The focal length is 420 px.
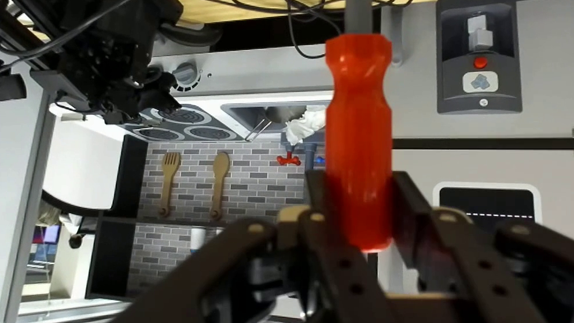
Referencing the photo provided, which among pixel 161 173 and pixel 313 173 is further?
pixel 161 173

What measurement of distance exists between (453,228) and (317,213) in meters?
0.04

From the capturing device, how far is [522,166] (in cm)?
58.8

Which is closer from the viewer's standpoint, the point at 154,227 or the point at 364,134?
the point at 364,134

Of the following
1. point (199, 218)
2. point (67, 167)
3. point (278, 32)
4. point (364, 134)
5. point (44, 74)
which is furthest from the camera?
point (67, 167)

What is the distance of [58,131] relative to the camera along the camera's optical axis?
135.0 cm

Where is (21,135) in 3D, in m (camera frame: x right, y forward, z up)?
(-0.696, 1.105, 0.069)

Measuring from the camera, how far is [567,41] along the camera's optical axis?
0.60 m

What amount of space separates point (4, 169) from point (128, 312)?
1.20 metres

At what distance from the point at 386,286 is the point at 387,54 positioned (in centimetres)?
50.7

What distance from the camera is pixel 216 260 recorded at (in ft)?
0.35

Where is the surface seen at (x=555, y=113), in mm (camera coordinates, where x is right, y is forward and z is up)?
(371, 589, 67)

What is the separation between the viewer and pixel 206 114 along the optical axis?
0.85 m

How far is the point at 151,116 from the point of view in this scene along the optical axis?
0.89m

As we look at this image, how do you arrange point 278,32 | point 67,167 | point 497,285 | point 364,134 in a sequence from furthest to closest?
1. point 67,167
2. point 278,32
3. point 364,134
4. point 497,285

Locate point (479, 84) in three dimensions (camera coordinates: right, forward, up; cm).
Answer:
(27.5, 60.5, 11.1)

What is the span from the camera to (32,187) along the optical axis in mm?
1128

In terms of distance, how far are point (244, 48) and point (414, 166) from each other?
374 mm

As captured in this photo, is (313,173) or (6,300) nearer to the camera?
(313,173)

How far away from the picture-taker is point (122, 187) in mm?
1033

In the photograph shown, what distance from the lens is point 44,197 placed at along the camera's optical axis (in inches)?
55.40

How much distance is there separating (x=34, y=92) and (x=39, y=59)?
0.82 meters

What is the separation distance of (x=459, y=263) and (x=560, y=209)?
56.5 cm
